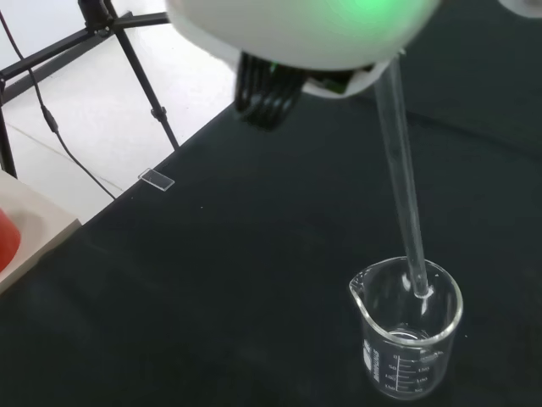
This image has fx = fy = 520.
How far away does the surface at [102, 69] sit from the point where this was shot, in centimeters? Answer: Around 226 cm.
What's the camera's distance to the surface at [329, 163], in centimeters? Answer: Around 60 cm.
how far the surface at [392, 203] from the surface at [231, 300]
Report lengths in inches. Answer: Around 8 in.
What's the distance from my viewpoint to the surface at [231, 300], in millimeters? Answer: Around 485 mm.
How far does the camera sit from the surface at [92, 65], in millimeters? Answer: Around 2299 mm.
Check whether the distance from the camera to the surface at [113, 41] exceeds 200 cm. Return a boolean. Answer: True
